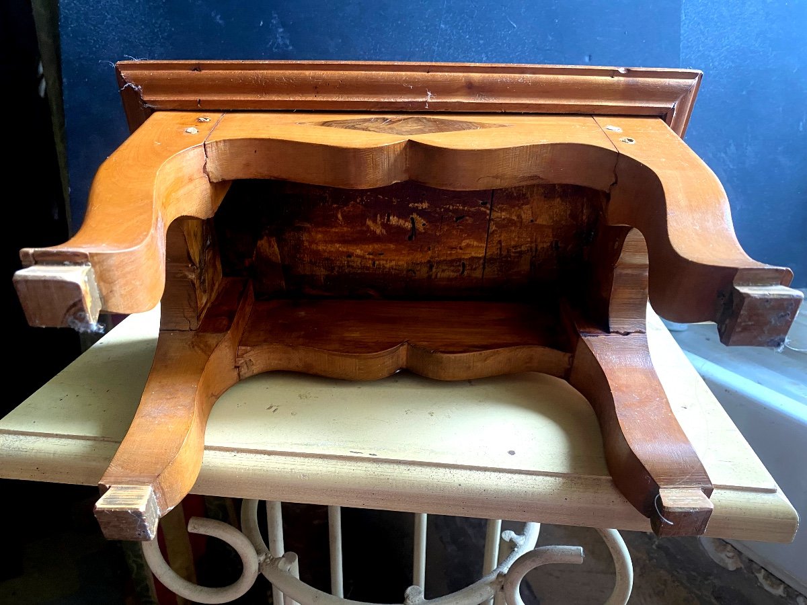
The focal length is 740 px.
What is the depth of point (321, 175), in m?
0.434
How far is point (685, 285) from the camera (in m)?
0.366
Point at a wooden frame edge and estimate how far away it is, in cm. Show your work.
Position in the image: (406, 89)
Opposite edges: (120, 85), (697, 93)
Size in the image = sqrt((697 - 120)**2 + (93 - 85)**2) = 577 px
Physical size ~ 35.5 cm
Depth = focal length * physical size / size in the image = 740 * 35.5 / 577 = 45.5 cm
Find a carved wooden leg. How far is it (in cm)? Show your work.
Position in the image: (634, 392)
Opposite edges: (600, 230), (670, 533)
Size in the image = sqrt((670 - 600)**2 + (533 - 230)**2) = 311 px
Physical size ~ 19.1 cm
Depth = focal length * physical size / size in the image = 740 * 19.1 / 311 = 45.4 cm
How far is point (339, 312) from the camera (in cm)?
55.2
